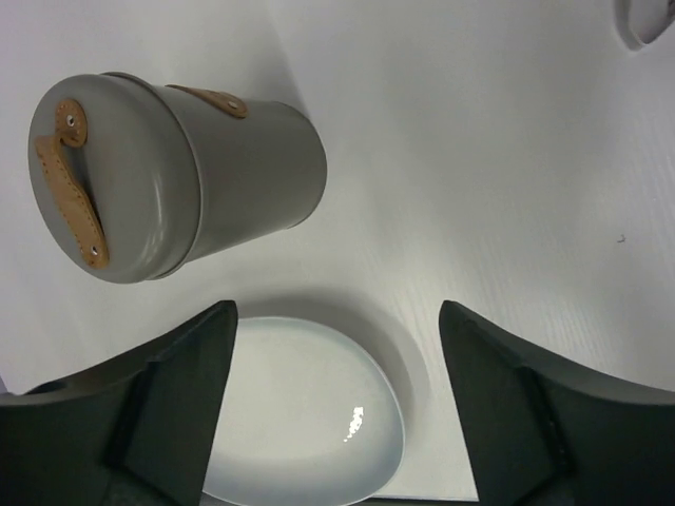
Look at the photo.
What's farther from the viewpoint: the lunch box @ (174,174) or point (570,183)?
Point (570,183).

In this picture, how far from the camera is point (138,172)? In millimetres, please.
185 millimetres.

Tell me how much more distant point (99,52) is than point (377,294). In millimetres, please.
61 millimetres.

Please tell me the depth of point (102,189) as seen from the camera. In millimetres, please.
196 millimetres.

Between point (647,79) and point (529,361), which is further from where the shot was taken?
Point (647,79).

